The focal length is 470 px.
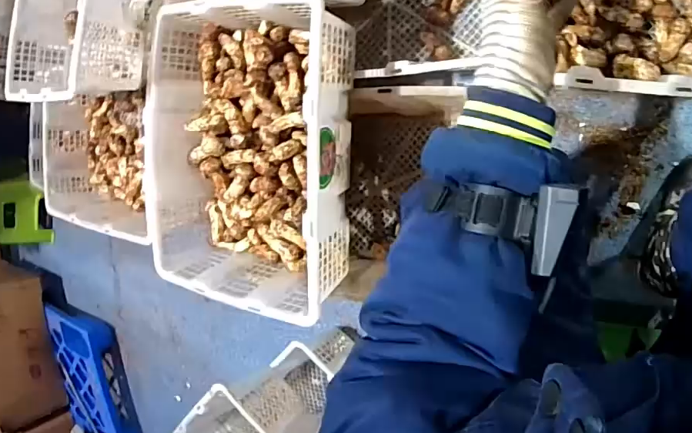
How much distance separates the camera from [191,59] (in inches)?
31.72

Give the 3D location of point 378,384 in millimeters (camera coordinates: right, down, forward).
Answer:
(17, 116, 310)

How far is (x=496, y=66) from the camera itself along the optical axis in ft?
1.03

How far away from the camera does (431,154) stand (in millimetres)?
346

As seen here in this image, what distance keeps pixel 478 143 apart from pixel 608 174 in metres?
0.57

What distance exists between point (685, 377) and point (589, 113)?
2.008 feet

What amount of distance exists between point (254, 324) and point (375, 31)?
0.79m

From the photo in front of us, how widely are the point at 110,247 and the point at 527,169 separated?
151.5cm

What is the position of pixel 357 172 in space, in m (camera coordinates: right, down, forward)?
(0.023, -0.090, 0.962)

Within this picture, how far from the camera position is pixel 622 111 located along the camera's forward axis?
71.6 cm

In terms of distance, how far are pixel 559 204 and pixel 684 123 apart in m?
0.60

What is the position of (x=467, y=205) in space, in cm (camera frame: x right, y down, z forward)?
(8.7, -0.7, 32.9)

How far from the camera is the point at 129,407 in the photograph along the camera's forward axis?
161.6 cm

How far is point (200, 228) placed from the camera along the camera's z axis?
0.89 m

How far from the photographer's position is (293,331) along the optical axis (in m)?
1.13

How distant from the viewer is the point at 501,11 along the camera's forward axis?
0.31 meters

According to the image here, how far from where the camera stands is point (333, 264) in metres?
0.77
